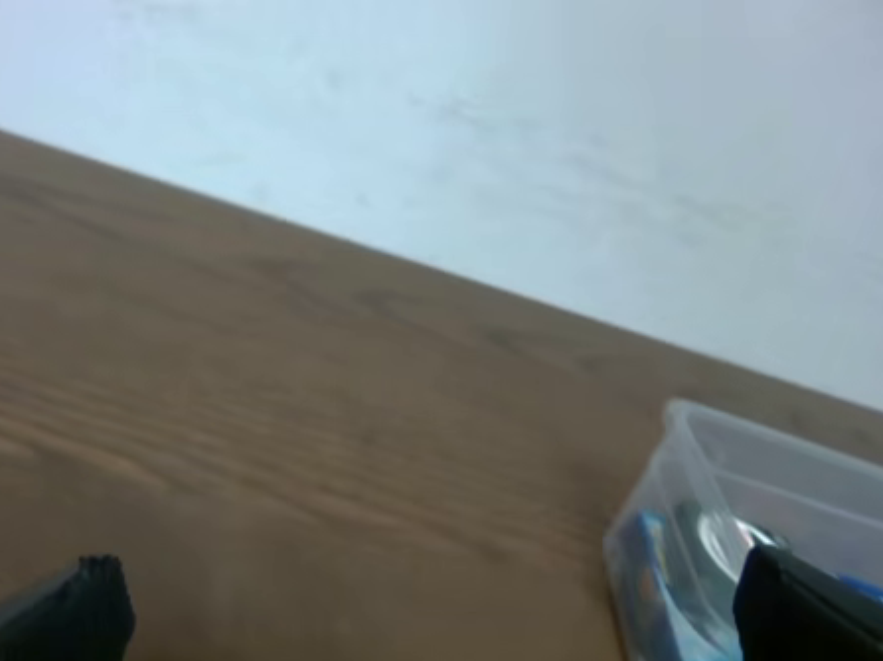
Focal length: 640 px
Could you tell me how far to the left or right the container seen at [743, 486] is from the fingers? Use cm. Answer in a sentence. Seen from the wrist camera, the container seen at [743, 486] is offset from the fingertips by 18.7 centimetres right.
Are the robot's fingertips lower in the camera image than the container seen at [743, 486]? Yes.
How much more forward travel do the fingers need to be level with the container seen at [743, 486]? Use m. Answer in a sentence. Looking down the gripper's axis, the fingertips are behind the container seen at [743, 486] by 0.228 metres.
